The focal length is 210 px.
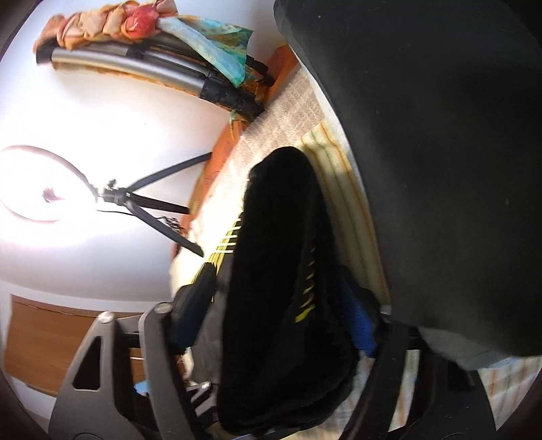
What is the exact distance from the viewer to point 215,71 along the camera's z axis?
6.38 inches

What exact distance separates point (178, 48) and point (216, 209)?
0.686 ft

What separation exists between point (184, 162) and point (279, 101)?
22.2 cm

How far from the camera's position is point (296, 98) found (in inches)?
6.26

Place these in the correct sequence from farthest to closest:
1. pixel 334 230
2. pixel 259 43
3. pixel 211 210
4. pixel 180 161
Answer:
pixel 180 161 > pixel 211 210 > pixel 259 43 > pixel 334 230

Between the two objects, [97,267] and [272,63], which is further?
[97,267]

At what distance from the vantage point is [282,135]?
17.1 cm

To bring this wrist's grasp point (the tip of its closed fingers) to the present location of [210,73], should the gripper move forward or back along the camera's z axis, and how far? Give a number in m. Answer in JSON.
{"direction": "forward", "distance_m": 0.032}

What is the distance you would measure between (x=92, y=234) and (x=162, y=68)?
576 millimetres

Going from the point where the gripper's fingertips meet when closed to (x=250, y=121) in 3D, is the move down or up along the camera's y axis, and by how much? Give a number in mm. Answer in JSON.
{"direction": "up", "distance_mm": 135}

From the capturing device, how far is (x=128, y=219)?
0.46 meters

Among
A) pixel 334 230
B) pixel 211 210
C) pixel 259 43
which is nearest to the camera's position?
pixel 334 230

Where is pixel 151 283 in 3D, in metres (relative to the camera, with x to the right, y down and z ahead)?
(-0.687, 0.398, 1.004)

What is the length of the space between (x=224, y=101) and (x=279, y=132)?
0.07 m

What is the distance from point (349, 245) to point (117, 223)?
57.8 cm

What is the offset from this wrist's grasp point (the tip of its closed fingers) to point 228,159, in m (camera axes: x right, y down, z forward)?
(-0.058, -0.107, 0.133)

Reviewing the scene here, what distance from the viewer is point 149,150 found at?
305 millimetres

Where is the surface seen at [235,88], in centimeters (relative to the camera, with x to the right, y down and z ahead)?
(-3.6, -12.3, 17.7)

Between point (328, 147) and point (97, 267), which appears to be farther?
point (97, 267)

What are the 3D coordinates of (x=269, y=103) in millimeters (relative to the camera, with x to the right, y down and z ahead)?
(-3, -114, 196)

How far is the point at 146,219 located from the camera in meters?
0.30

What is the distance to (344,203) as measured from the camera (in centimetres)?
11.3

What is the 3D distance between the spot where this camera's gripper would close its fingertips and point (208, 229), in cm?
19.1

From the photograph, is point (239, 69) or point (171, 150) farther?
point (171, 150)

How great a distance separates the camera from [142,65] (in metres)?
0.13

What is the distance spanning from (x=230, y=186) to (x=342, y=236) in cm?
16.9

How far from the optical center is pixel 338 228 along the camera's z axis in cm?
11.5
